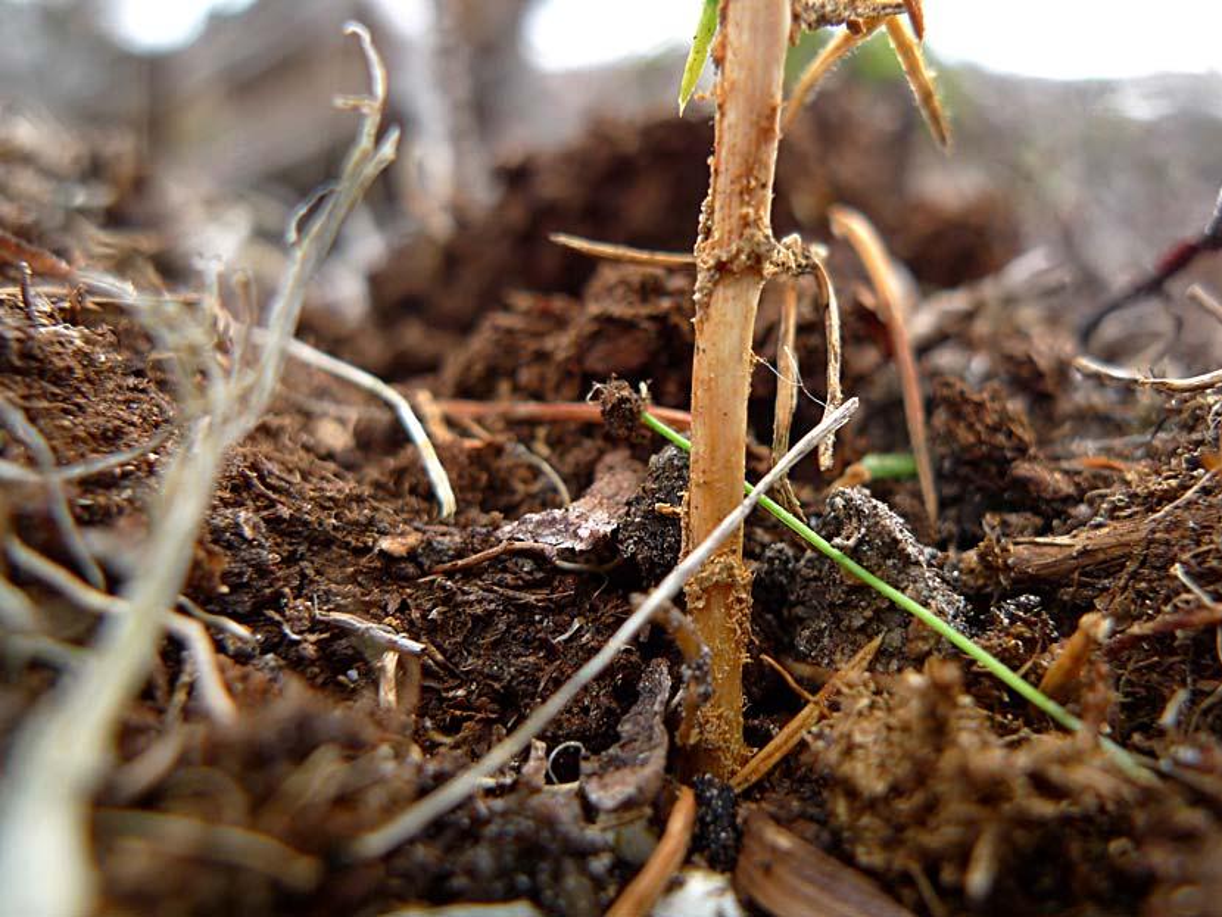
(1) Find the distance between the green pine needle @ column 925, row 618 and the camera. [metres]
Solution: 0.082
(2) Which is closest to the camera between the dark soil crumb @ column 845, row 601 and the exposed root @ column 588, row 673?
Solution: exposed root
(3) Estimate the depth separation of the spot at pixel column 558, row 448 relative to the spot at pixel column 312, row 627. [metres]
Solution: 0.027
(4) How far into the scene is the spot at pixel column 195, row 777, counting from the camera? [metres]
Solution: 0.061
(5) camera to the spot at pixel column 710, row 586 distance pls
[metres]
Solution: 0.080
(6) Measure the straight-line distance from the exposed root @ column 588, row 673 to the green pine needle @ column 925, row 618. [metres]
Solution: 0.028
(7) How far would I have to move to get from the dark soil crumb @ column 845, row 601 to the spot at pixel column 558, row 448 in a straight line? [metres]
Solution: 0.037
